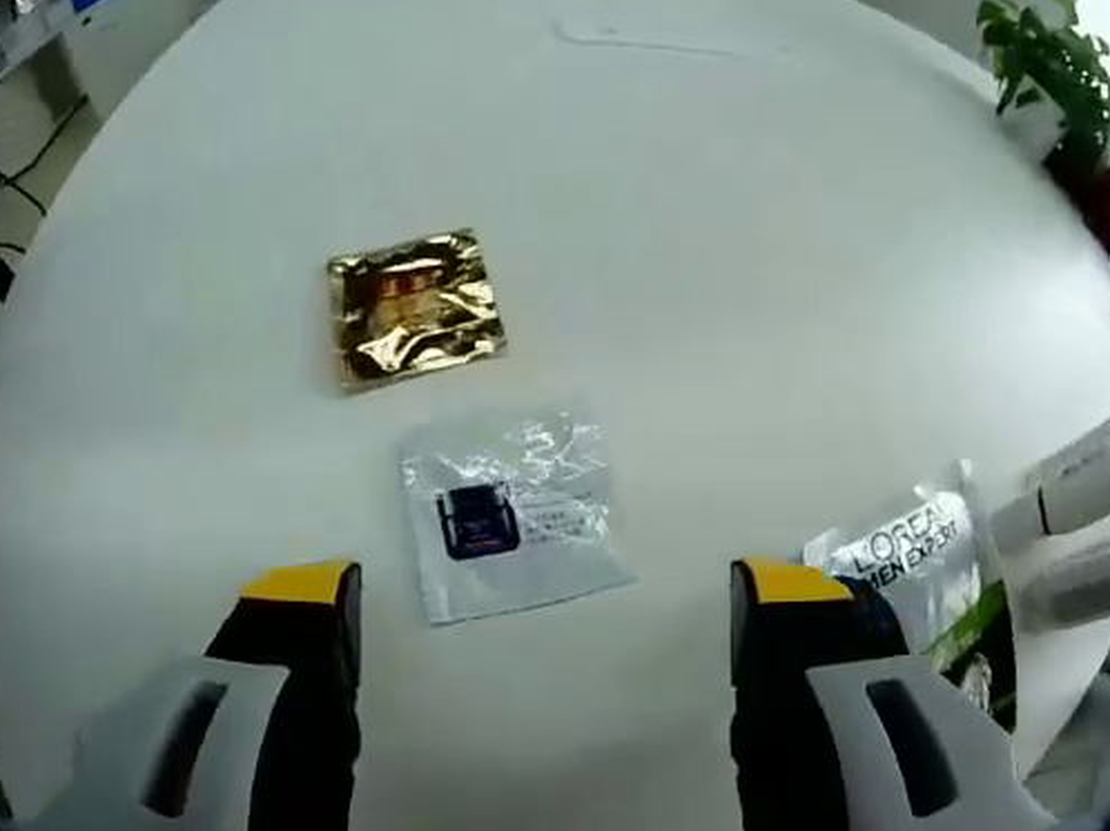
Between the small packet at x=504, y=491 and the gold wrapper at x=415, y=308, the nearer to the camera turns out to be the small packet.
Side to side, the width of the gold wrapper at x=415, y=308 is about 2.5 in.
